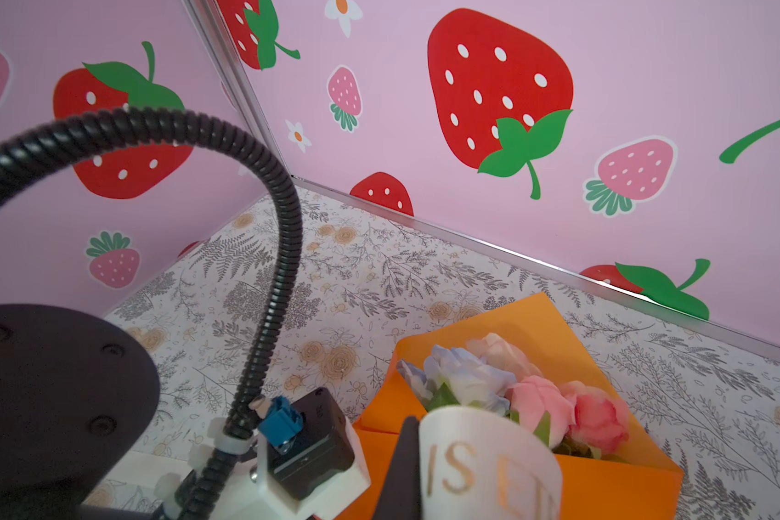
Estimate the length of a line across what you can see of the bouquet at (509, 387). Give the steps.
Physical span ≈ 18.9 cm
Opposite edges: (425, 360), (628, 427)
Span in pixels = sqrt((628 - 425)^2 + (427 - 360)^2) = 214 px
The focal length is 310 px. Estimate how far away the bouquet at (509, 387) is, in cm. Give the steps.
Depth = focal length * physical span / span in pixels = 310 * 18.9 / 214 = 27.4 cm
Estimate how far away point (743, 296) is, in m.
0.347
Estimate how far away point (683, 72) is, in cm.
26.6
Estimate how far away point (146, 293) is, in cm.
49.1
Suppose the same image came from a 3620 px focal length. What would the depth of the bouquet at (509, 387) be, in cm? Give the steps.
Depth = focal length * physical span / span in pixels = 3620 * 18.9 / 214 = 319.7 cm
